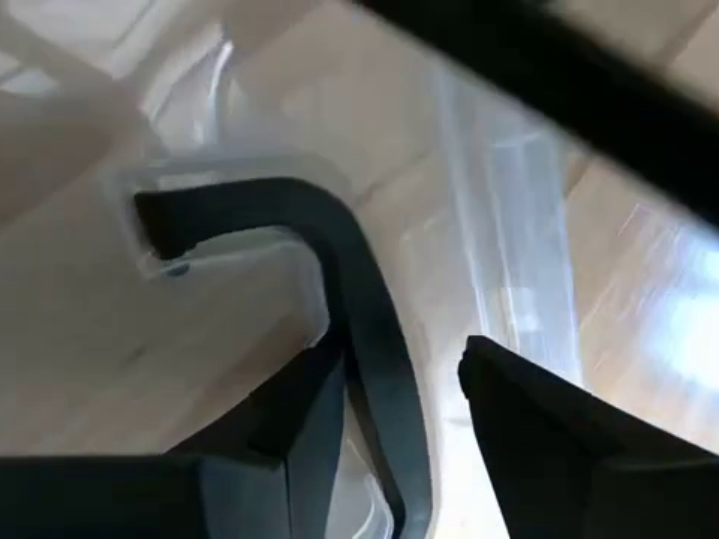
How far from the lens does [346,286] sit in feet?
0.35

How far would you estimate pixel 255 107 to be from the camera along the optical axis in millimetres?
95

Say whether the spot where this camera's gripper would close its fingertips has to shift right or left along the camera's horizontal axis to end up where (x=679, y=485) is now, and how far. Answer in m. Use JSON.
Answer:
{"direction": "right", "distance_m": 0.019}

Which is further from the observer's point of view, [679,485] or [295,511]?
[295,511]

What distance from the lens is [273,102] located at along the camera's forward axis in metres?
0.10

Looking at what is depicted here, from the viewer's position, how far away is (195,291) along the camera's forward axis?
9.3 centimetres

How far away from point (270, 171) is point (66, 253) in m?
0.04

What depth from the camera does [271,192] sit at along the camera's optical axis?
0.10 m

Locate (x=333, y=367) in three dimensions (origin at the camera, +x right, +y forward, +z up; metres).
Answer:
(-0.005, 0.089, -0.018)

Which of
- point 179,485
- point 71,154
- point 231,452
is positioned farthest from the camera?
point 71,154

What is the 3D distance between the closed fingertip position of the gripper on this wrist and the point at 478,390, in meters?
0.02

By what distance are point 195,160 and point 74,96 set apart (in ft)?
0.07

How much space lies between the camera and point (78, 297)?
0.08 metres

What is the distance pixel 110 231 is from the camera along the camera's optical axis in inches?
3.35

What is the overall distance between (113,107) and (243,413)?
0.186 ft

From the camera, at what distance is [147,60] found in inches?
3.32

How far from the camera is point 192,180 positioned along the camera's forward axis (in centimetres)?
9.0

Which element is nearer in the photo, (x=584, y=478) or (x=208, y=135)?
(x=584, y=478)

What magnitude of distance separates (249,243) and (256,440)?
0.151ft

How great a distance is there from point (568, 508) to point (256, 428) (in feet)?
0.14

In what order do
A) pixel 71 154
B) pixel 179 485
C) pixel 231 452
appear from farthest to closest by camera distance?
pixel 71 154, pixel 231 452, pixel 179 485

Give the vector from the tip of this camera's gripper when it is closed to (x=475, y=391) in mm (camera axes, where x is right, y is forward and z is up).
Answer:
(12, -12, -6)

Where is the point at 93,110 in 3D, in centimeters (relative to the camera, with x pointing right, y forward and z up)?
(-4.5, 8.2, 2.7)

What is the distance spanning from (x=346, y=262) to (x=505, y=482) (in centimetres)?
5.3

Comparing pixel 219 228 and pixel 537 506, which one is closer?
pixel 537 506

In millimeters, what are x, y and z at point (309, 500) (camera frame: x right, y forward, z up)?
(-8, 73, -35)
